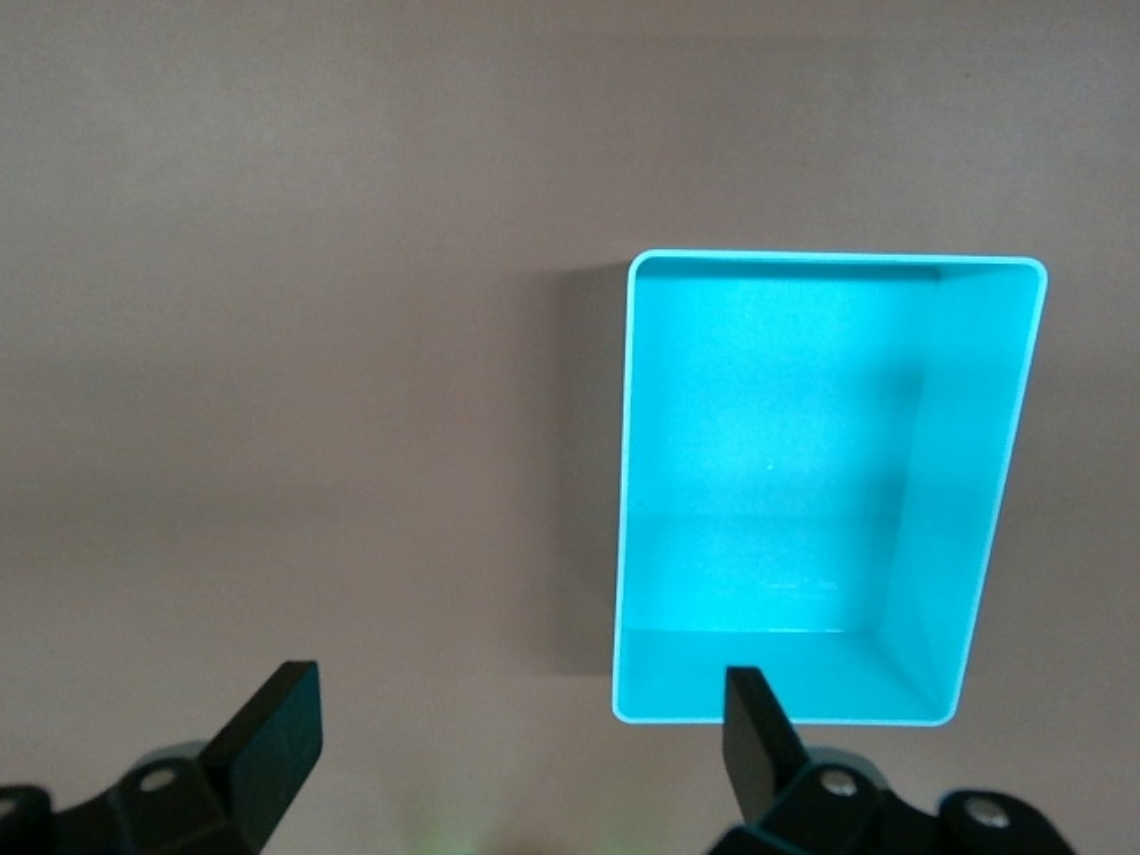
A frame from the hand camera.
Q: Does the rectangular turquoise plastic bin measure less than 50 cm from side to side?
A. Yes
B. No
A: A
